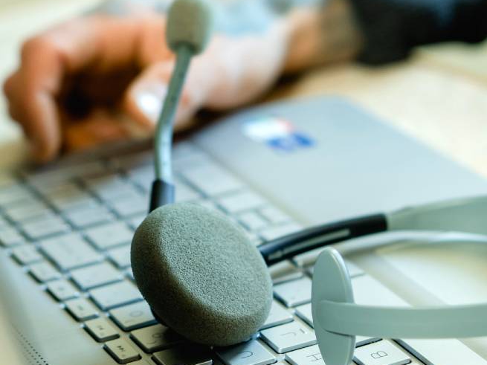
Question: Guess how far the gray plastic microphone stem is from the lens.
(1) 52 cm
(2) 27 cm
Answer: 1

